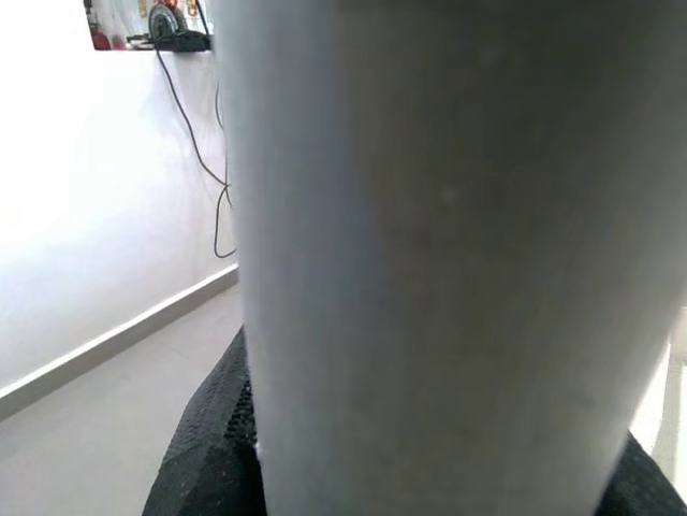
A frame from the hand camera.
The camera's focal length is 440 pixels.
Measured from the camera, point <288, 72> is 4.3 centimeters away.
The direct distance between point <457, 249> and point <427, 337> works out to 1.1 centimeters.
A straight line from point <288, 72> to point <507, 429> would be 4.8 centimeters long.
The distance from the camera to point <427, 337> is 4.8 centimeters.
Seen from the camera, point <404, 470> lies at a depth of 5.6 centimeters.
